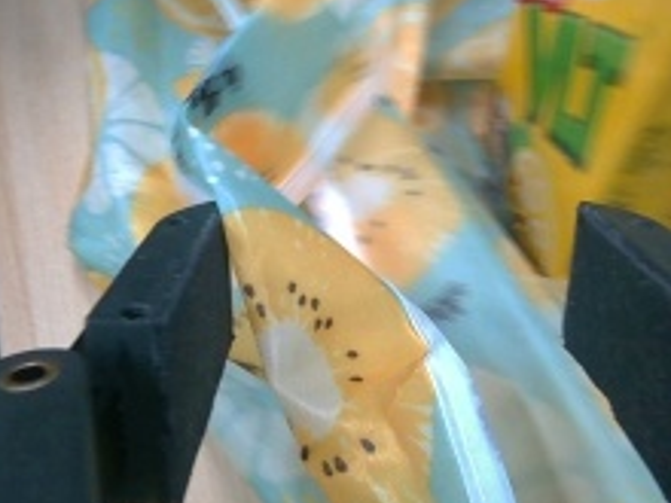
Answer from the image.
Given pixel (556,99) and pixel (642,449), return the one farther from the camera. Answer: Pixel (556,99).
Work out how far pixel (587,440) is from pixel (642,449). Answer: 39 millimetres.
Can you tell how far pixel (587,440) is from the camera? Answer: 119 millimetres.
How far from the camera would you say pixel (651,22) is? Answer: 100 millimetres.
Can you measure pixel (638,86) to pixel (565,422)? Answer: 59 millimetres.
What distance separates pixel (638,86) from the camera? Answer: 108 millimetres.
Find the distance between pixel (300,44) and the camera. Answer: 160 millimetres.
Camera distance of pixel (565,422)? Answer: 119 millimetres.
